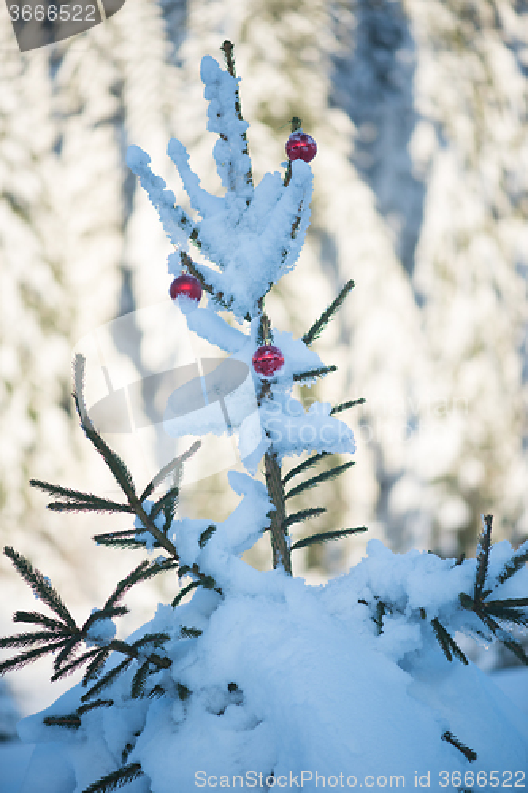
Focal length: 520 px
**Question:** Tell me how long the evergreen branch at column 237, row 103 is, end to end. (in millimeters) Use a full sentence.
**Answer:** The longest visible dimension of the evergreen branch at column 237, row 103 is 260 millimetres.

**Question:** please estimate depth for the evergreen branch at column 237, row 103
(in millimeters) Use a full sentence.
**Answer:** Judging by eye, the evergreen branch at column 237, row 103 is 902 millimetres from the camera.

